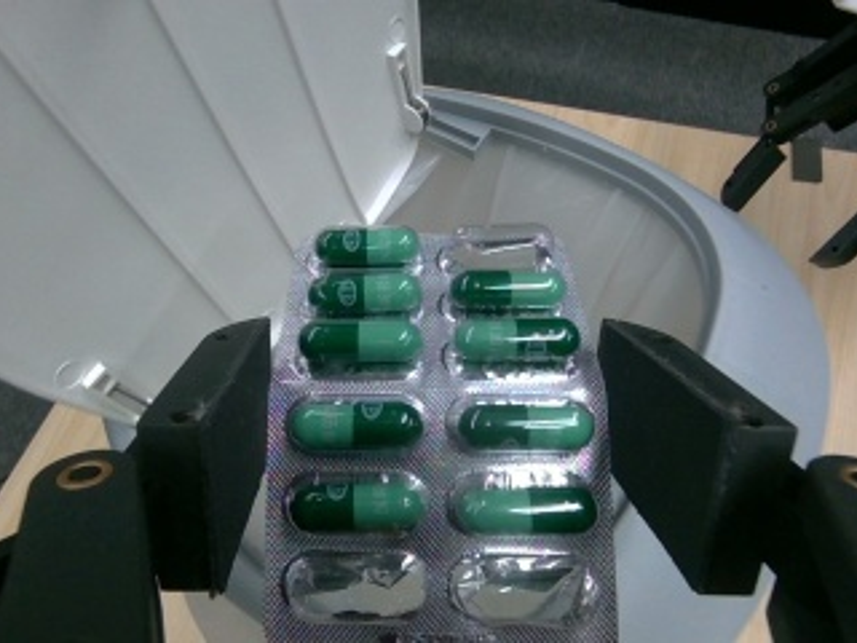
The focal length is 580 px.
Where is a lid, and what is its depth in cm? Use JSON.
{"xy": [89, 156], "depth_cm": 13.3}
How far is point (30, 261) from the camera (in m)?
0.131
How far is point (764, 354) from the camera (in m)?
0.159
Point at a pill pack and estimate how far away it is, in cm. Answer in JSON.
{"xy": [440, 507], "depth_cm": 8.3}
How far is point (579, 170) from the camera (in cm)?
21.0
